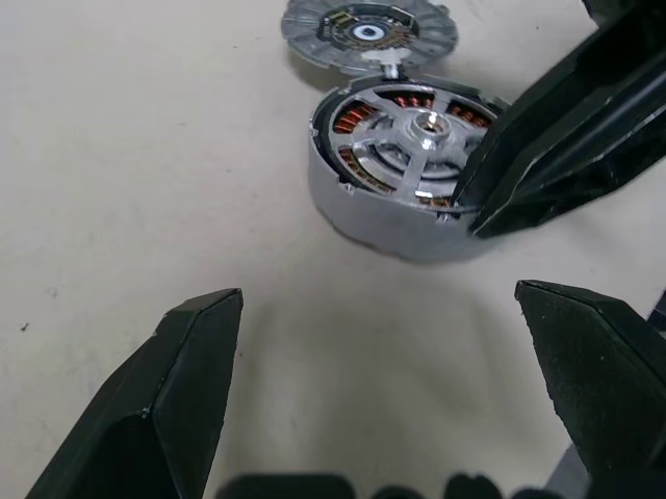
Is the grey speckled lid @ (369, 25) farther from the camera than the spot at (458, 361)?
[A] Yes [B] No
[A] Yes
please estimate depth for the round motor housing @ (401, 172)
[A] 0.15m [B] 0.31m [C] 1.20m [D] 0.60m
[A] 0.15m
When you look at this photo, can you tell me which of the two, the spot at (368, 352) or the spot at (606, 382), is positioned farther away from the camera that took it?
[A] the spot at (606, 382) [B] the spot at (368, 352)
[B] the spot at (368, 352)
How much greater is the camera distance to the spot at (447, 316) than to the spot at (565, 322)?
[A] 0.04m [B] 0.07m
[B] 0.07m
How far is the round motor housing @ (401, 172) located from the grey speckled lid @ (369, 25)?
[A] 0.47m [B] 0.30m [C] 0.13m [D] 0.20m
[C] 0.13m
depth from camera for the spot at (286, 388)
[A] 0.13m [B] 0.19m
[A] 0.13m
